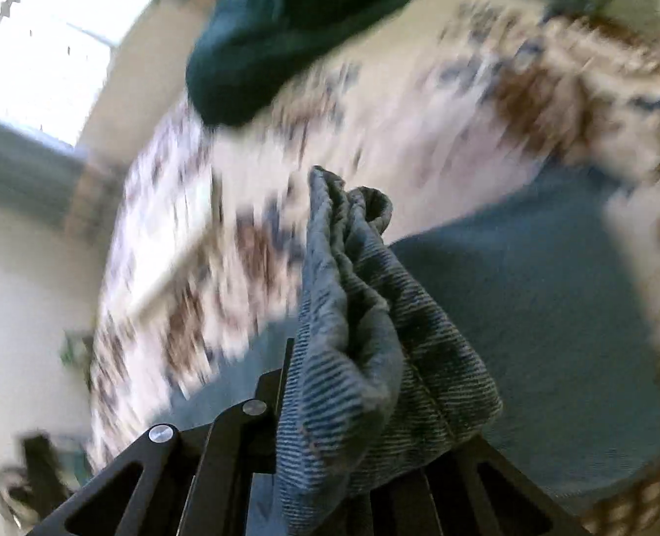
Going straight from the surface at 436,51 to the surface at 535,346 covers 184mm.
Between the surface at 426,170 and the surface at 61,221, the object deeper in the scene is the surface at 61,221.
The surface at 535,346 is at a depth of 86mm.
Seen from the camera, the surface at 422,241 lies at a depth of 125mm.
